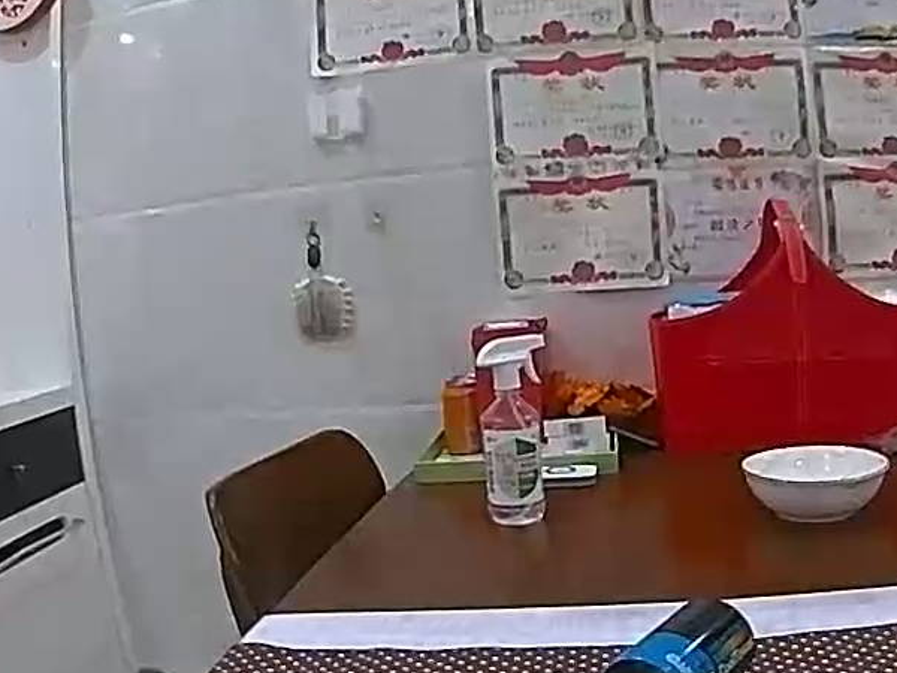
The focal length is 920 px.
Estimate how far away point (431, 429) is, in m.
1.60
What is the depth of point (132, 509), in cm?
168.4
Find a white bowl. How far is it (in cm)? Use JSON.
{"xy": [806, 483], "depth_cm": 96.9}
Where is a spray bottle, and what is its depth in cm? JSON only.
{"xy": [507, 429], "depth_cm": 107.9}
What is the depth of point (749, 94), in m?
1.46
